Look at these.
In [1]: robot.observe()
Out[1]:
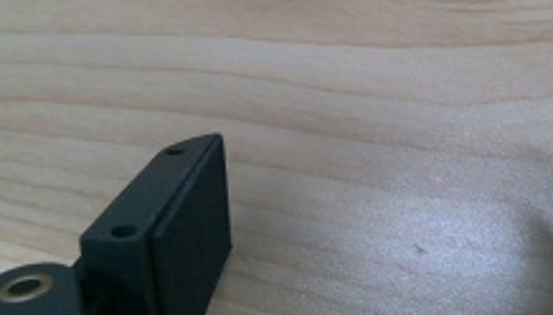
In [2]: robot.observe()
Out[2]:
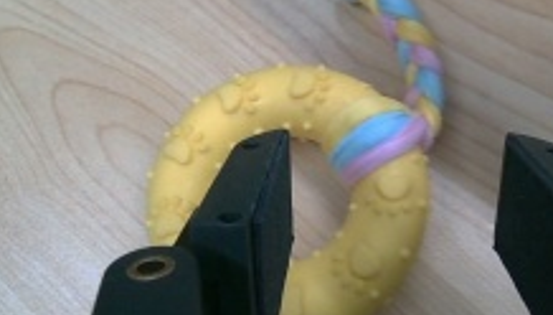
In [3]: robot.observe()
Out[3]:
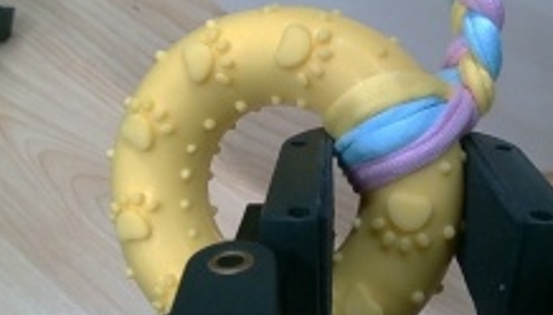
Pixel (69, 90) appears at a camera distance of 35.6 cm.
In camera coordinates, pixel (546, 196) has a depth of 7.5 cm.
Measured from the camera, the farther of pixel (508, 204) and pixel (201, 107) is pixel (201, 107).
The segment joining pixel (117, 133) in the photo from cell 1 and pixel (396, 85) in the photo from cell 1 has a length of 6.1 cm.
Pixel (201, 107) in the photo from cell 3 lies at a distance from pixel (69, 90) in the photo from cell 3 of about 27.7 cm.
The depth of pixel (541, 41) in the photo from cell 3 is 16.6 cm.
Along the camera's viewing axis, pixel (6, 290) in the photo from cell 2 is 15.7 cm out.
